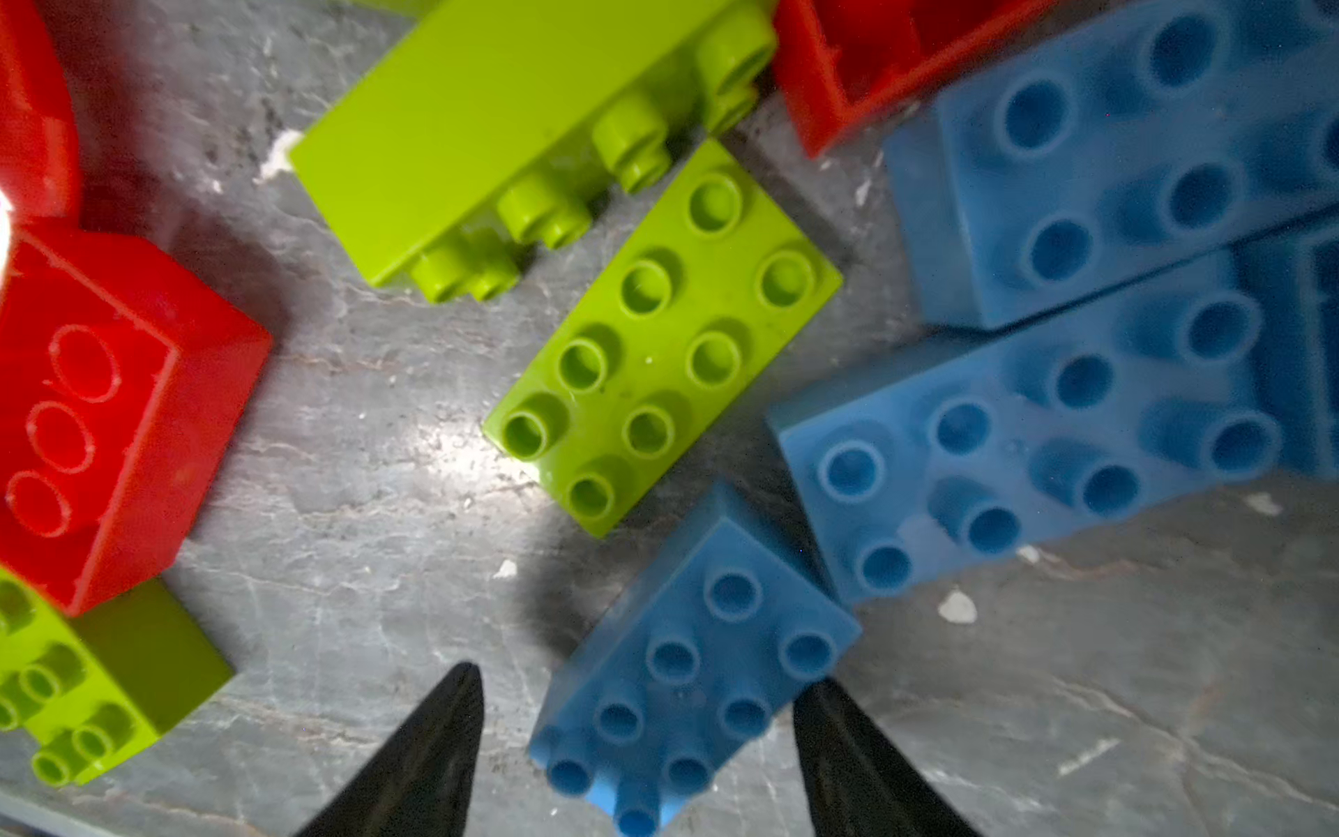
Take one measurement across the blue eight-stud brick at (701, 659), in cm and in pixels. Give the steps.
Physical size ≈ 6.0 cm
Opposite edges: (585, 796), (792, 553)
Size in pixels = √((792 - 585)² + (796 - 553)²) = 319 px
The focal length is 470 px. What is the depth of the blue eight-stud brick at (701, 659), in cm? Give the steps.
Distance from the camera = focal length × physical size / size in pixels = 470 × 6.0 / 319 = 8.8 cm
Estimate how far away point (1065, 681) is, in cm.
9.9
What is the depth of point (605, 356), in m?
0.079
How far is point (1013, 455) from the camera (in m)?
0.072
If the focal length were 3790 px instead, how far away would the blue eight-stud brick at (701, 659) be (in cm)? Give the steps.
Distance from the camera = focal length × physical size / size in pixels = 3790 × 6.0 / 319 = 71.3 cm
